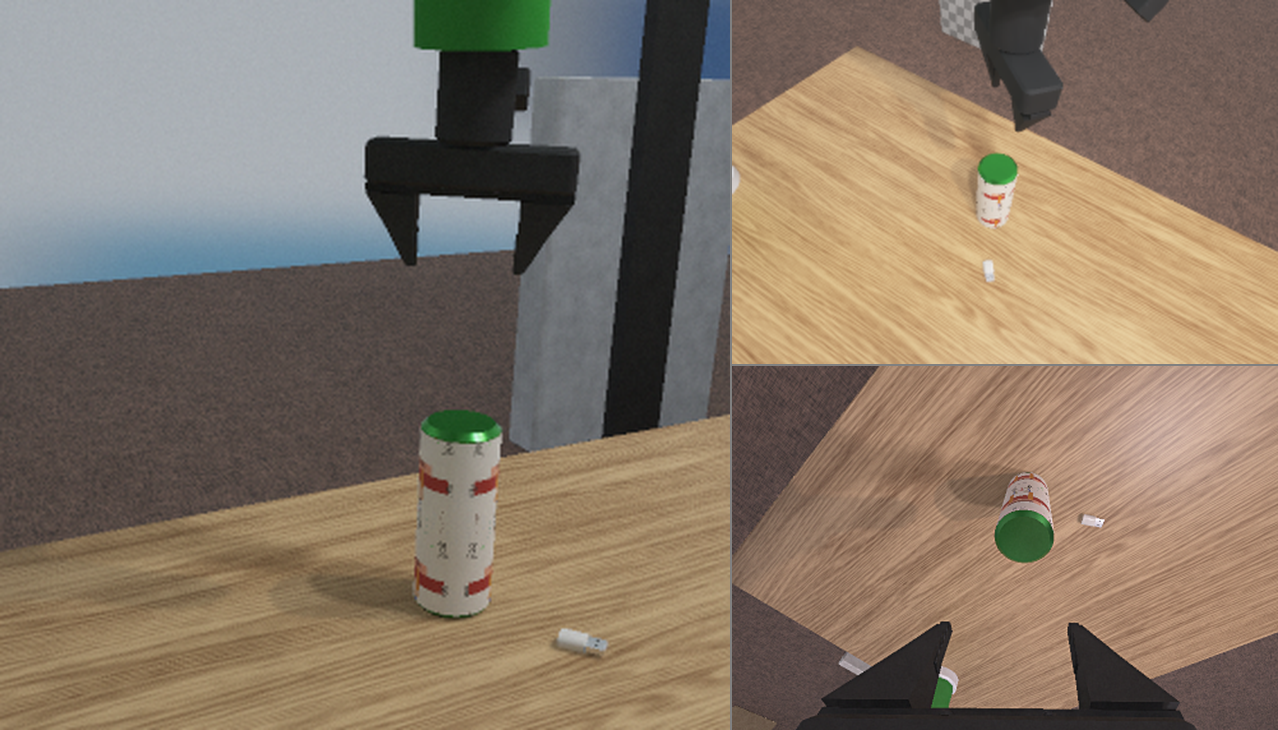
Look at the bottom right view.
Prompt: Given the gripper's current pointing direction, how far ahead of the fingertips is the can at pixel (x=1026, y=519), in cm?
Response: Roughly 10.1 cm

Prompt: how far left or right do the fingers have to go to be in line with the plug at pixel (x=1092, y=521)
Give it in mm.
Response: Right: 96 mm

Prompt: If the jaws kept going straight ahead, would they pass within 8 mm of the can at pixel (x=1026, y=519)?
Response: No

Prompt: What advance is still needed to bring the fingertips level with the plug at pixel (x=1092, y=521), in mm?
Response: Roughly 224 mm

